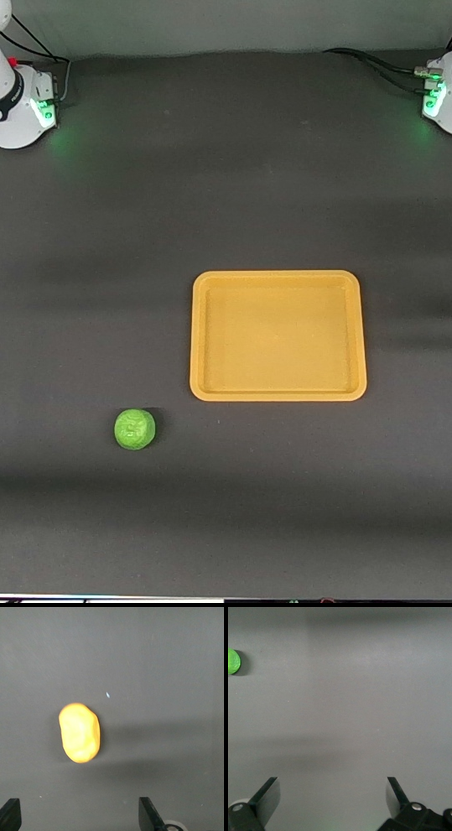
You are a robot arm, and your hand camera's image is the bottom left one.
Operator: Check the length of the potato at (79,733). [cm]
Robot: Approximately 9.4 cm.
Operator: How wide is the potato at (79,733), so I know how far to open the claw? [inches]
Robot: Approximately 2.5 in.
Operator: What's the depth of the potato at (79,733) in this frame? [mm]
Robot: Approximately 305 mm.
